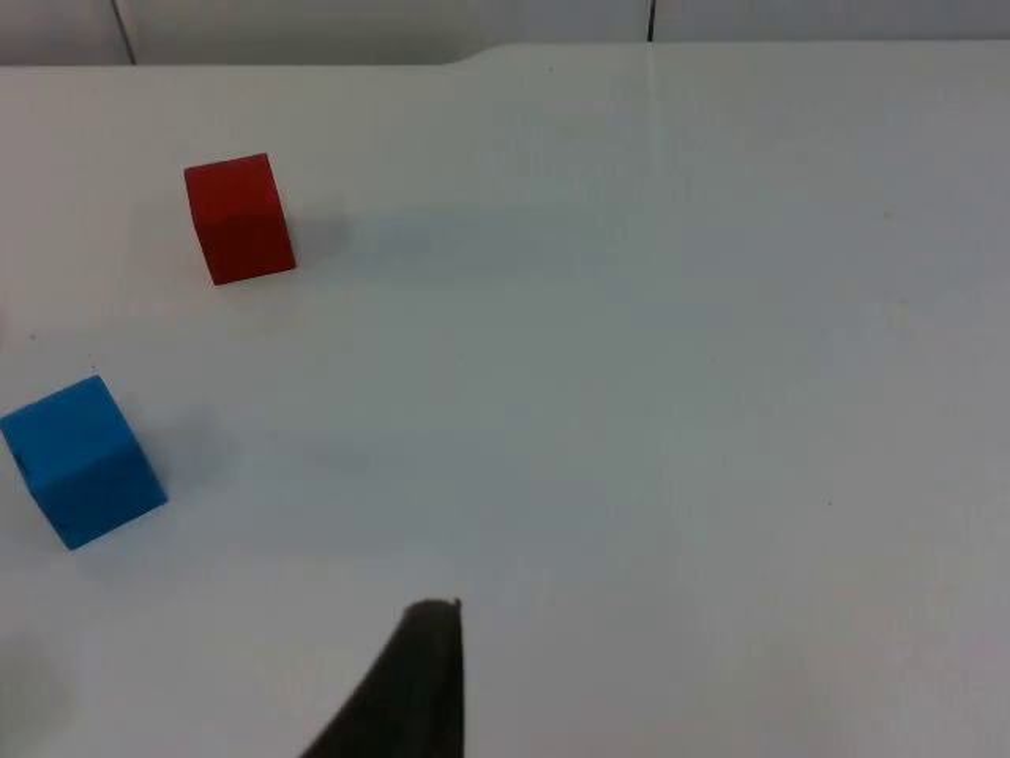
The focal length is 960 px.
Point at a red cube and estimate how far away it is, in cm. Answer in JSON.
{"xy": [239, 218], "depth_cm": 53.6}
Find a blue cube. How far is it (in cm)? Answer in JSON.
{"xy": [84, 461], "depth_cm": 42.8}
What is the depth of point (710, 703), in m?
0.398
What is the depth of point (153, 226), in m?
0.604
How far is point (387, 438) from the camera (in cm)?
49.3
